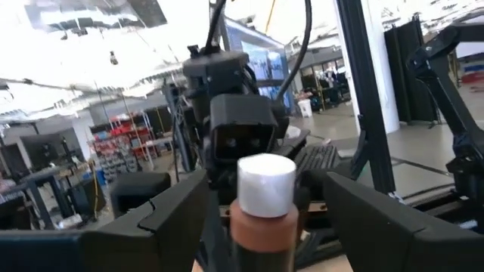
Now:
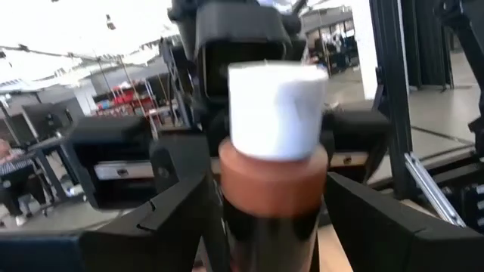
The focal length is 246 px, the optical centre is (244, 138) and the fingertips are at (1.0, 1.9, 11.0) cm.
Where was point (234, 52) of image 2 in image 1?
[238, 130]
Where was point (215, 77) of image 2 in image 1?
[223, 145]
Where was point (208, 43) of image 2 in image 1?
[219, 126]
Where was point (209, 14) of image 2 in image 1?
[220, 105]
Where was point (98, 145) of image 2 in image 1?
[135, 198]
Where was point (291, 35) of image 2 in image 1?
[280, 117]
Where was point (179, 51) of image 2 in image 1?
[189, 111]
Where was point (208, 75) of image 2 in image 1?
[217, 146]
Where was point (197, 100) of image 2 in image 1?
[208, 161]
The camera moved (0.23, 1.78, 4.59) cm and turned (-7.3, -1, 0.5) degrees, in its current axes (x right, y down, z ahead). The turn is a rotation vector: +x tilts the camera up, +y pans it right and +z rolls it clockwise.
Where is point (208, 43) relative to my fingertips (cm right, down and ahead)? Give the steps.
In image 1: (219, 126)
Lens distortion: small
With the camera's turn undone = (219, 126) rotated by (7.3, 1, -0.5) degrees = (223, 94)
Parallax in y = 94 - 43 = 51 px
Pixels from centre = 94 - 138 = -44 px
Depth = (focal length × move down - pixels from centre × move ahead) / parallax = (246 × 1.78 - (-44) × 4.59) / 51 = (437.88 - (-201.96)) / 51 = 639.84 / 51 = 12.5 cm
Right of the camera = (x - centre x) × depth / focal length = (208 - 244) × 12.5 / 246 = -1.8 cm
Down from the camera = (y - centre y) × depth / focal length = (43 - 138) × 12.5 / 246 = -4.8 cm
From the fingertips = (right, down, depth) - fingertips = (-1.8, -4.8, 12.5) - (1.0, 1.9, 11.0) = (-2.8, -6.7, 1.5) cm
If I closed now, would that point be between the fingertips? no
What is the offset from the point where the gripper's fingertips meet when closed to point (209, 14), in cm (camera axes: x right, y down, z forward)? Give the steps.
In image 1: (220, 105)
Lens distortion: small
With the camera's turn undone = (220, 105) rotated by (7.3, 1, -0.5) degrees = (223, 73)
Parallax in y = 73 - 14 = 59 px
Pixels from centre = 73 - 138 = -65 px
Depth = (focal length × move down - pixels from centre × move ahead) / parallax = (246 × 1.78 - (-65) × 4.59) / 59 = (437.88 - (-298.35)) / 59 = 736.23 / 59 = 12.5 cm
Right of the camera = (x - centre x) × depth / focal length = (209 - 244) × 12.5 / 246 = -1.8 cm
Down from the camera = (y - centre y) × depth / focal length = (14 - 138) × 12.5 / 246 = -6.3 cm
From the fingertips = (right, down, depth) - fingertips = (-1.8, -6.3, 12.5) - (1.0, 1.9, 11.0) = (-2.8, -8.2, 1.5) cm
If I closed now, would that point be between the fingertips? no
